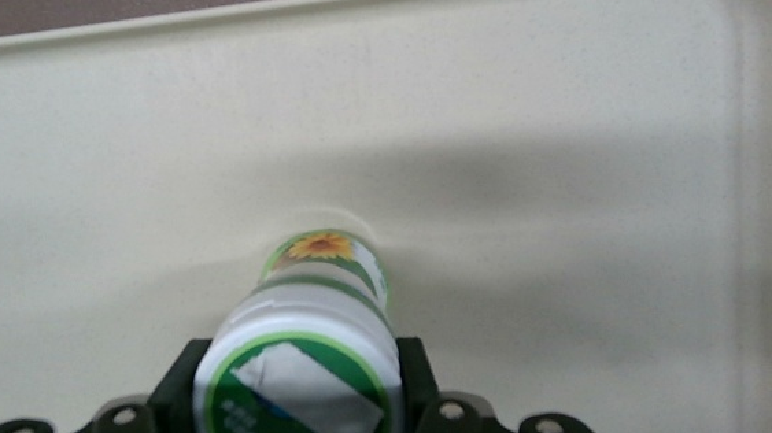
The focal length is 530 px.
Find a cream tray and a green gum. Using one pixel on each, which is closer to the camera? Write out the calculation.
Cream tray: at (512, 121), depth ≈ 20.2 cm
Green gum: at (300, 402), depth ≈ 12.7 cm
Compare the depths: 12.7 < 20.2
Closer: green gum
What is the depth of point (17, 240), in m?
0.216
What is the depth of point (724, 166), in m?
0.201
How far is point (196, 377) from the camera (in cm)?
12.7
